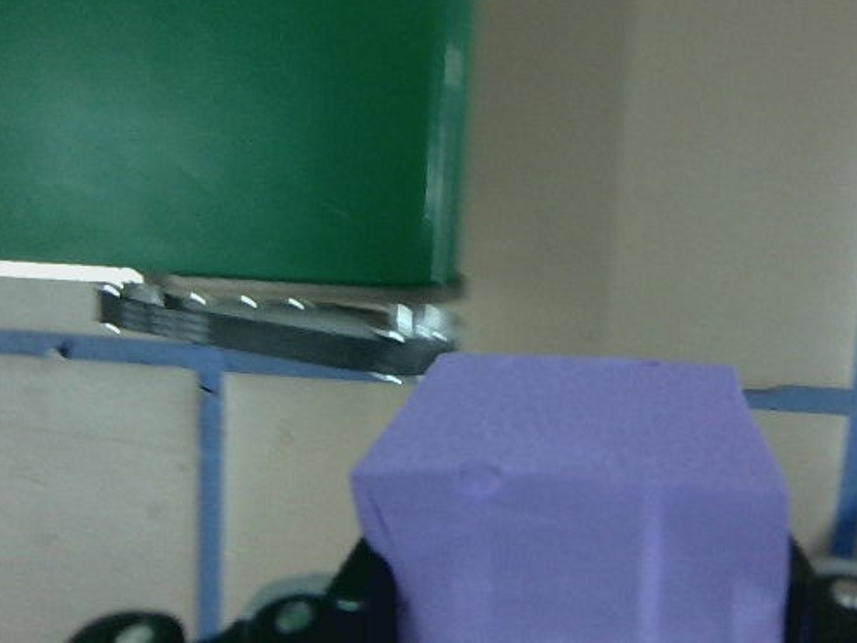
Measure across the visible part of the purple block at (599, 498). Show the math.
Real size ≈ 6.1 cm
Endpoints: (355, 498), (786, 498)
Size in the image = 786 - 355 = 431 px
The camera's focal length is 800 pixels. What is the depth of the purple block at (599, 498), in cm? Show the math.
Depth = focal length * real size / size in the image = 800 * 6.1 / 431 = 11.3 cm
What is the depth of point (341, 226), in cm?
22.3
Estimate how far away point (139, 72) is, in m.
0.220
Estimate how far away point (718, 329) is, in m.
0.291
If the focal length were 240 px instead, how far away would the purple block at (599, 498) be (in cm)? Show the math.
Depth = focal length * real size / size in the image = 240 * 6.1 / 431 = 3.4 cm
